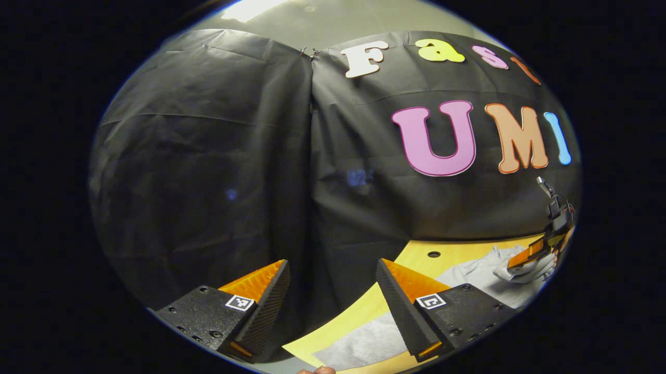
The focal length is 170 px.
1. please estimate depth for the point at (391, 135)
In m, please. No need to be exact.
Roughly 0.60m from the viewpoint.
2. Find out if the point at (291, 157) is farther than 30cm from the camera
yes
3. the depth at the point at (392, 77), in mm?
537mm or so.
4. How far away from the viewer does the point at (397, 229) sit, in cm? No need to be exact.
The depth is 66cm.
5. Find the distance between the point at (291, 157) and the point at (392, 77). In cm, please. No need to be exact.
It's about 59cm.
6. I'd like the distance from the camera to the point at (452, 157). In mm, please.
Approximately 484mm.
